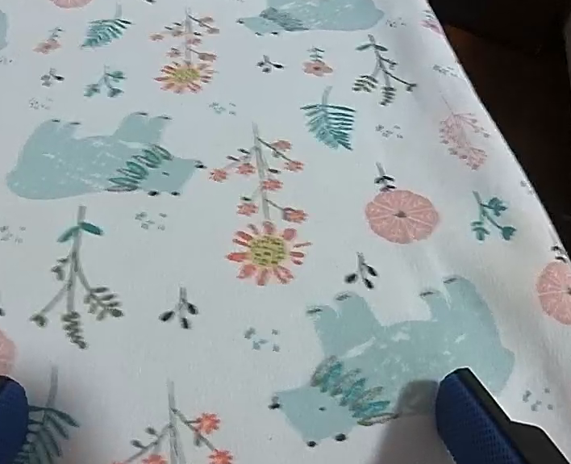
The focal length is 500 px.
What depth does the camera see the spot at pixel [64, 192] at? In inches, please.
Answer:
about 5.7 inches
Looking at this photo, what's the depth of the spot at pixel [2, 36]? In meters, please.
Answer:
about 0.189 meters
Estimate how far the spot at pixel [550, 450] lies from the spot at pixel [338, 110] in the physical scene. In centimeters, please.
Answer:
about 13.2 centimeters
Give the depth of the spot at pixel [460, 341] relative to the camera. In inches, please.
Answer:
about 4.9 inches
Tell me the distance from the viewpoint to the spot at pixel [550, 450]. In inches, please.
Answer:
about 3.0 inches
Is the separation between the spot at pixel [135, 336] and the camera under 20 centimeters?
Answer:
yep
